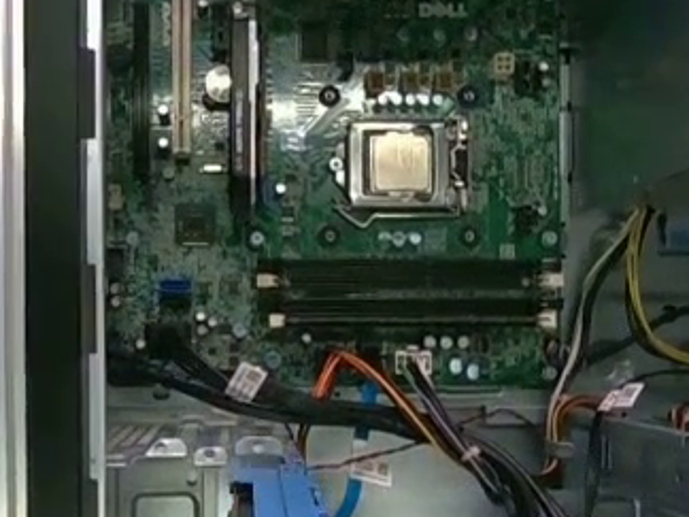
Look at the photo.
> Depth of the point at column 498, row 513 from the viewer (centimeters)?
47.6cm
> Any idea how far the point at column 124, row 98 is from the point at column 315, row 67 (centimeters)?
10.4cm
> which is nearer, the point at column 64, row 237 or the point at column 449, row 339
the point at column 64, row 237
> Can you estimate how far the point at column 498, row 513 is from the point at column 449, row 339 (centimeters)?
10.8cm
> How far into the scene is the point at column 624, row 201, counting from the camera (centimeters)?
44.7cm
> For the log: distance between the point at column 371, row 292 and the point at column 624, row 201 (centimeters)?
13.4cm
